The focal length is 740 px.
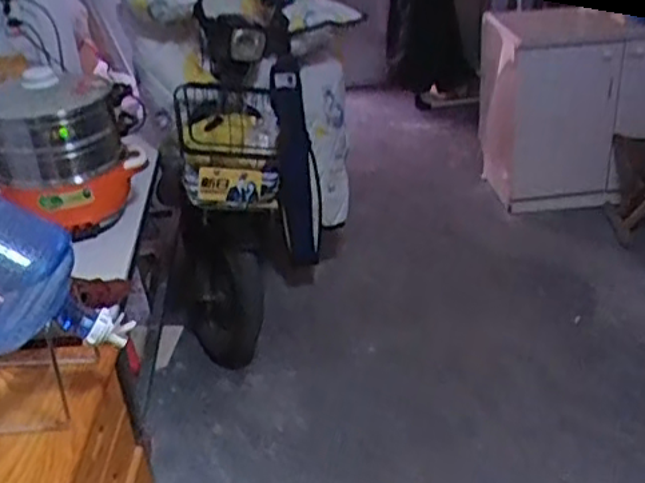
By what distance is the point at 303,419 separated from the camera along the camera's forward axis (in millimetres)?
2090

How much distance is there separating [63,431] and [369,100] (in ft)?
5.29

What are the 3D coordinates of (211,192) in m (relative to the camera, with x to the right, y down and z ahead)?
(-0.278, -0.122, 1.872)

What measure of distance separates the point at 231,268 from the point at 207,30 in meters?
0.71

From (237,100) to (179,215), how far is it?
671 mm

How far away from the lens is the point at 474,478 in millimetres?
1811

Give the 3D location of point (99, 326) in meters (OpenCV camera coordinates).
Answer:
(-0.413, 0.157, 1.394)

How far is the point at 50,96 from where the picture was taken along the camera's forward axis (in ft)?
5.42

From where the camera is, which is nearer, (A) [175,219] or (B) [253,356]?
(B) [253,356]

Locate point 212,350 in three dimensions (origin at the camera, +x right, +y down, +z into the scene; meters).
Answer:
(-0.341, 0.339, 2.327)

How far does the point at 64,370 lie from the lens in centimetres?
143.3

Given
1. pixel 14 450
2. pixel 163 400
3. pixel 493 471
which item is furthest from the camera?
pixel 163 400

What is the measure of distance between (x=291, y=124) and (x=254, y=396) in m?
0.80

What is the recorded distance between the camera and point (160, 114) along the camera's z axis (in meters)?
2.08

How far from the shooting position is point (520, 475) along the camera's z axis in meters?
1.86

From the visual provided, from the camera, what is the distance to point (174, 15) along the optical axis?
6.150ft

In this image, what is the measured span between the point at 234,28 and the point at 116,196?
1.741 ft

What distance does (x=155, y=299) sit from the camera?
2.35 m

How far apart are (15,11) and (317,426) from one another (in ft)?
4.91

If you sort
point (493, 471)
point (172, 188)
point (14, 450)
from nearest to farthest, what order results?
1. point (14, 450)
2. point (493, 471)
3. point (172, 188)

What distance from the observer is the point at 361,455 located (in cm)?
194.8

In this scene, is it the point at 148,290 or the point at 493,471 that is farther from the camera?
the point at 148,290

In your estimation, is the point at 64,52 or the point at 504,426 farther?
the point at 64,52
